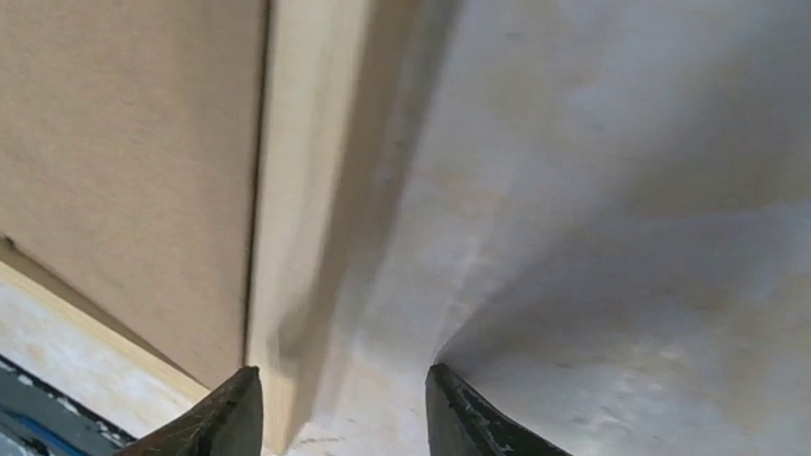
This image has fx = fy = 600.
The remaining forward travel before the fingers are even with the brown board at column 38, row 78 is 56 mm.
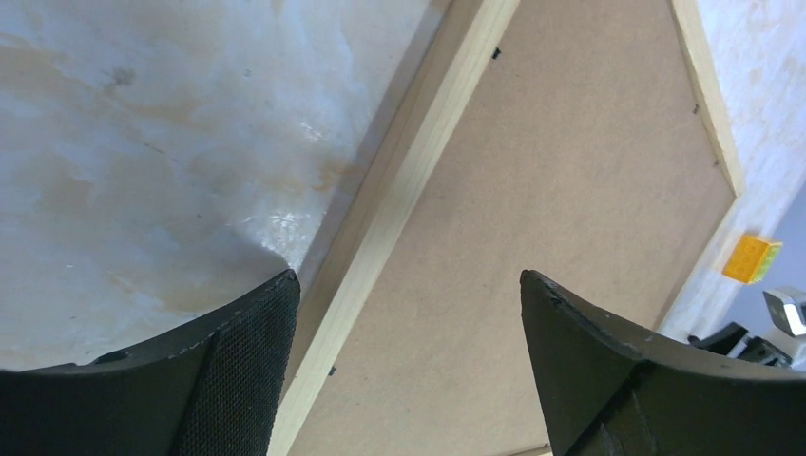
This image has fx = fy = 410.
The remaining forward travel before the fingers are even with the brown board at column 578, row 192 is 93 mm.
